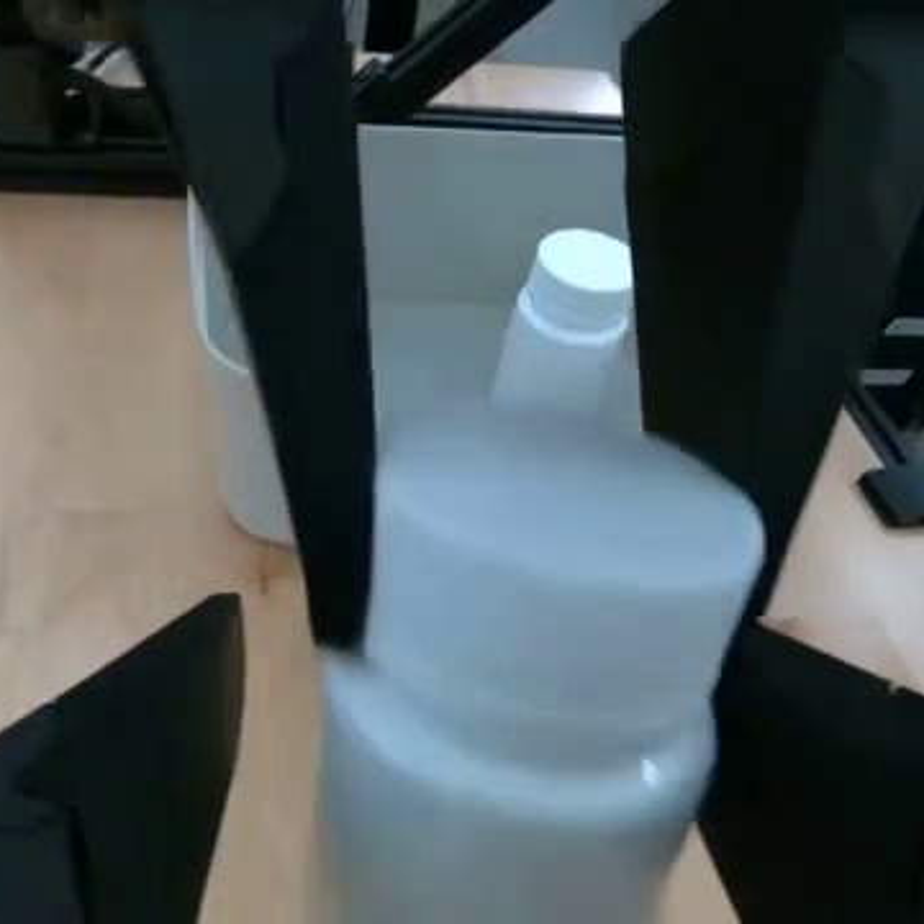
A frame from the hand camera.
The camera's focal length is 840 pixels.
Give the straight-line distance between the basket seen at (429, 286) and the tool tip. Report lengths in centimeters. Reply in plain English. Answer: Straight-line range from the fingertips to the basket seen at (429, 286): 26.3 cm.
